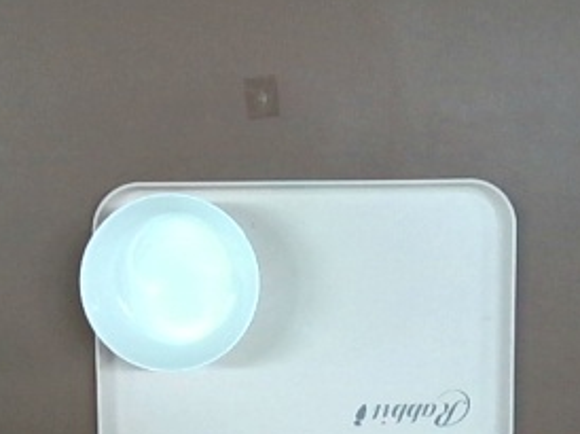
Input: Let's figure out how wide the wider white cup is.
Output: Best guess: 120 mm.
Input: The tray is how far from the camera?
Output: Roughly 608 mm from the viewpoint.
